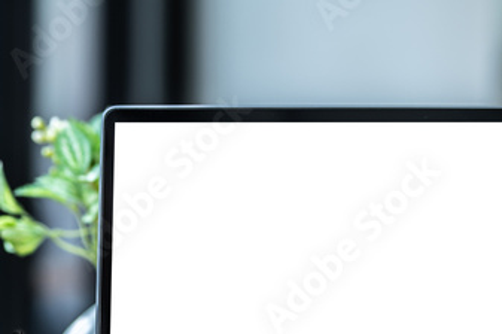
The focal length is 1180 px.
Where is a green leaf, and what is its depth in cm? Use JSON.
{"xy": [51, 190], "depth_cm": 93.9}
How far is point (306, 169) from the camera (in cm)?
81.0
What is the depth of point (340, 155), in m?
0.81
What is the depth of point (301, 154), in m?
0.81
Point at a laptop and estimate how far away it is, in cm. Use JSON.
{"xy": [326, 290], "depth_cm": 80.2}
